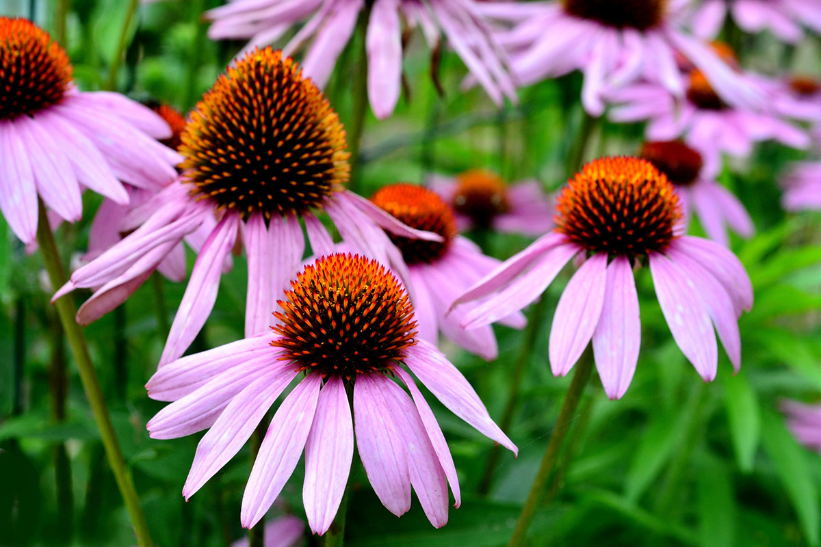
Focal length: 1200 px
Q: Which of the flower disc florets at (265, 139) and the green stem at (358, 99) is the camera farther from?
A: Looks like the green stem.
Q: Which of the drooping pink petal at (328, 457) and the green leaf at (742, 418) is the camera farther from?
A: Looks like the green leaf.
Q: Which of the spot at pixel (140, 149) and the spot at pixel (300, 446) is the camera farther from?
A: Looks like the spot at pixel (140, 149).
Q: Could you check if the pink coneflower bloom at (248, 195) is closer to the camera than 160 millimeters? Answer yes or no.
A: No
Q: At what distance from the camera does the spot at pixel (263, 97) appear? Report lengths in millimeters.
A: Maybe 315 millimeters.
Q: Report the point-to-point distance between the drooping pink petal at (328, 457) and the green stem at (358, 99). Report lengths in millimeters.
A: roughly 167 millimeters
Q: Find the distance between the spot at pixel (297, 342) and the camera. Report lengths in millimeters.
A: 278 millimeters from the camera.
